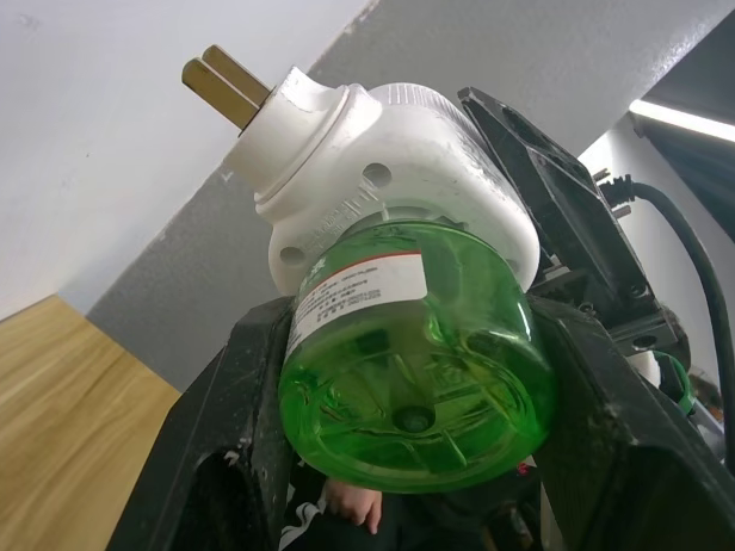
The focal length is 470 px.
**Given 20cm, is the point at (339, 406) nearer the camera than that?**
yes

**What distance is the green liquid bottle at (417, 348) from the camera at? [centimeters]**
Close to 6.4cm.

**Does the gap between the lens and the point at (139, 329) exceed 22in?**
yes

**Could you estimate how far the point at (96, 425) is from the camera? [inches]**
Roughly 15.1in from the viewpoint.

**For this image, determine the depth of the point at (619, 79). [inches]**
It's about 26.1in away.

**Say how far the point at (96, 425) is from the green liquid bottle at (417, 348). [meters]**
Close to 0.408m.

